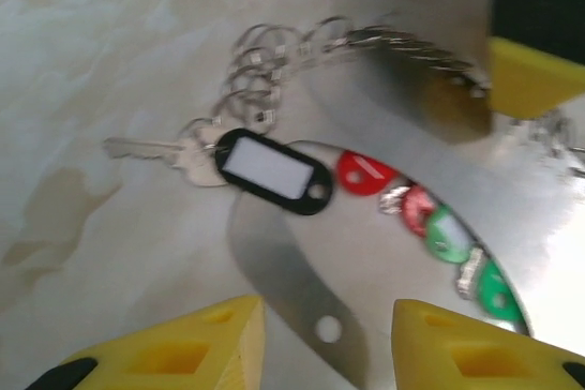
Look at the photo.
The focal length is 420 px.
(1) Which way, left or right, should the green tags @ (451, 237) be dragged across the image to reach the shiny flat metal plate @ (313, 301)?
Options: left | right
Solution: left
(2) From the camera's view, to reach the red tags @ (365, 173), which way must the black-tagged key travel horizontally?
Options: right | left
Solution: right
